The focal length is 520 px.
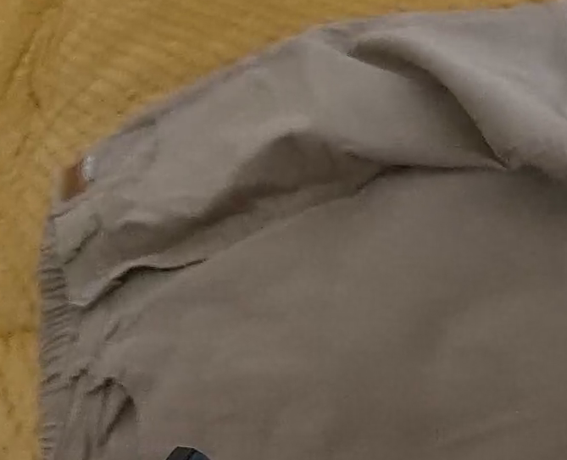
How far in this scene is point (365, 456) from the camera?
0.23 m

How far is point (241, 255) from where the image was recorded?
321 mm

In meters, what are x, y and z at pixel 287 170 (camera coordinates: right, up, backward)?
(0.002, 0.038, -0.331)

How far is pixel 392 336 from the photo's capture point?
256mm

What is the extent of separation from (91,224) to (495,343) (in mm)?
302

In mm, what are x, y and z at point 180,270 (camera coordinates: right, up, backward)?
(-69, -25, -338)

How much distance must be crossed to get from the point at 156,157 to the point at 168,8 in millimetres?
255

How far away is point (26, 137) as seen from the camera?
56.4 cm

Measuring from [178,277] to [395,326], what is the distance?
14.7 cm

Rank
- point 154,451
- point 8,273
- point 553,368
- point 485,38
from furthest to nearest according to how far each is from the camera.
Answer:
point 8,273, point 485,38, point 154,451, point 553,368

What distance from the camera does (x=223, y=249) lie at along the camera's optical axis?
0.33m

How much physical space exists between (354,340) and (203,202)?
144mm

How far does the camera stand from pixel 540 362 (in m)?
0.22

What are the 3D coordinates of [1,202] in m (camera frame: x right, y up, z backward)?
(-0.322, 0.041, -0.524)

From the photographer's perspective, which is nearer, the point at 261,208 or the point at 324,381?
the point at 324,381

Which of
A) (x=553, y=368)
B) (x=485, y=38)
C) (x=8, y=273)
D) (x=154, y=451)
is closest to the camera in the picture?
(x=553, y=368)

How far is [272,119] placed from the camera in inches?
14.82

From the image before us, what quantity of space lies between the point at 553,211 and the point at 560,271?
0.04 m

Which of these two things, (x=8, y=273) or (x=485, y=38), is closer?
(x=485, y=38)

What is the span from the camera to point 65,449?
0.983ft

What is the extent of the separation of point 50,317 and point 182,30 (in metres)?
0.32

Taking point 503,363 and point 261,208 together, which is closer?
point 503,363

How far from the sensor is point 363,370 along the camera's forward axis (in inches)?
9.97
